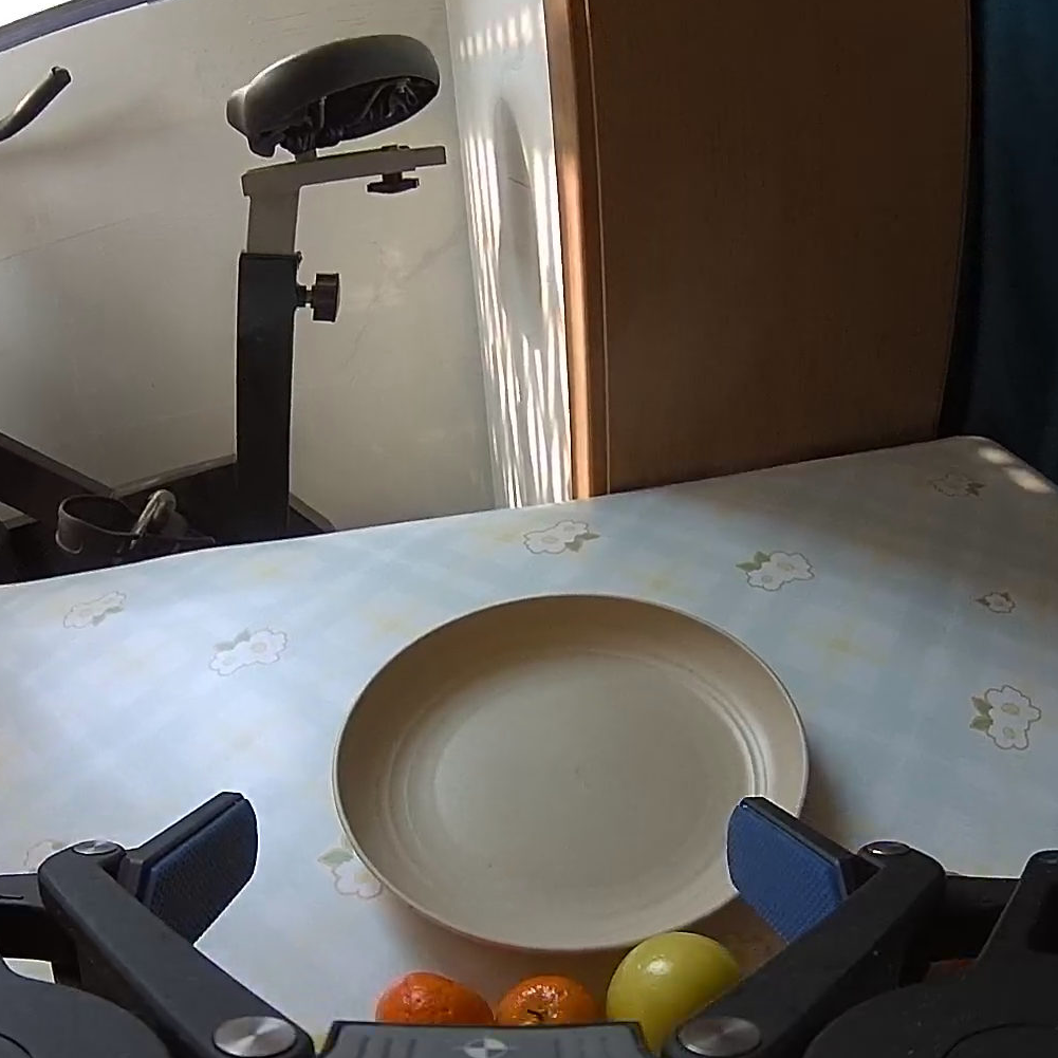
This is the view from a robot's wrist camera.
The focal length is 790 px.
### Can I get the width of the plate? Give it in mm.
189 mm

